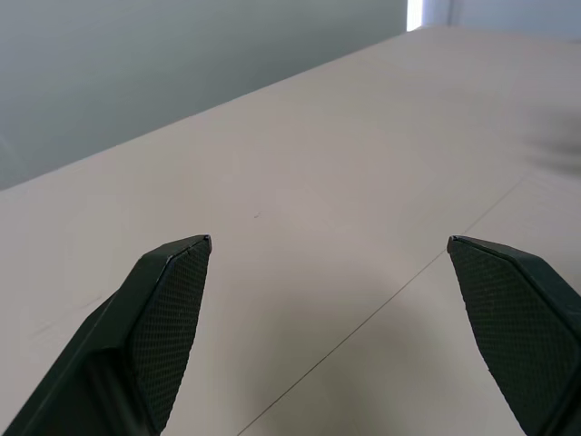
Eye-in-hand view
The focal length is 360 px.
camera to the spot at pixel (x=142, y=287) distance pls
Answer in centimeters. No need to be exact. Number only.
7
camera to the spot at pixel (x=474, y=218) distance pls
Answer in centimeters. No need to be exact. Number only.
29
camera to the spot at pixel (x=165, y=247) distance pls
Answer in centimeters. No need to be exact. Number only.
9
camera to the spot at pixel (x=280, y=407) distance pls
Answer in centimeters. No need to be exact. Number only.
19
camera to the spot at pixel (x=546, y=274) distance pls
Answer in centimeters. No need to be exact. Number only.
7
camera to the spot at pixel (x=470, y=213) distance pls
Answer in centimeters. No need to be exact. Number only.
30
